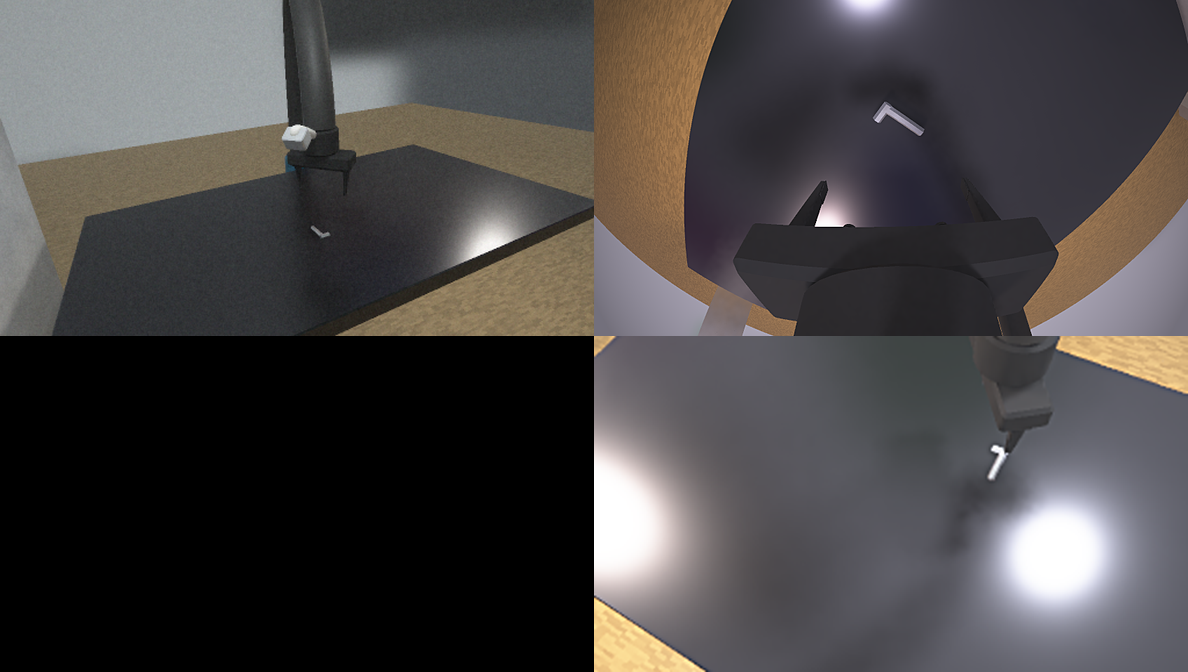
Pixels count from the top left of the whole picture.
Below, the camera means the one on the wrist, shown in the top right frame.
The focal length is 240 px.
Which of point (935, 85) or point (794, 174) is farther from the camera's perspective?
point (794, 174)

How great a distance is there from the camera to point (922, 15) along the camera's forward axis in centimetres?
15.6

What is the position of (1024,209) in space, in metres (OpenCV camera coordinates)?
(0.168, 0.053, 0.266)

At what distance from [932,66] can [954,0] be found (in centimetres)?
5.8

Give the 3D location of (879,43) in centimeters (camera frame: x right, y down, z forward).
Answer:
(-1.0, -9.8, 16.9)

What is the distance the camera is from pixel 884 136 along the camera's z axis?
0.21 meters

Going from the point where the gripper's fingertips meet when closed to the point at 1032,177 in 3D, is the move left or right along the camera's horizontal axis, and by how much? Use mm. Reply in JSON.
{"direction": "right", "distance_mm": 161}

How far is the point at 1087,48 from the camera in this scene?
0.514 feet

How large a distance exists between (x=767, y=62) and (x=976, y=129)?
198mm

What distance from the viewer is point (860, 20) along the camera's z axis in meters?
0.16

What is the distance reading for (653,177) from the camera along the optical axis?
1.24m

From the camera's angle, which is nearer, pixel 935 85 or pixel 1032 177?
pixel 935 85

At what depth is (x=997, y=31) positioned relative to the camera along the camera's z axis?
16.0 cm

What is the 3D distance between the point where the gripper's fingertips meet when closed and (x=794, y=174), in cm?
14.1

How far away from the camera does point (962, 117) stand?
0.20 meters

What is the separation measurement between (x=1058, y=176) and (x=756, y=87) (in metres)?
0.34

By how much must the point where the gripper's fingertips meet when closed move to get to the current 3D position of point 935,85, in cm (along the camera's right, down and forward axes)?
(3.5, -7.8, 4.8)

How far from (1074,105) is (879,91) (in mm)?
202

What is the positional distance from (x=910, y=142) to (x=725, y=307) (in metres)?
1.38

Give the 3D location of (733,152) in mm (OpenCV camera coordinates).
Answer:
(-173, -16, 219)

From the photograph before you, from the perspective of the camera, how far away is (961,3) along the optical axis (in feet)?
0.49

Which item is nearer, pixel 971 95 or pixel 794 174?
pixel 971 95

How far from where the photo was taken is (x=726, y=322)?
2.779 feet

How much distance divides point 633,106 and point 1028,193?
7.068ft
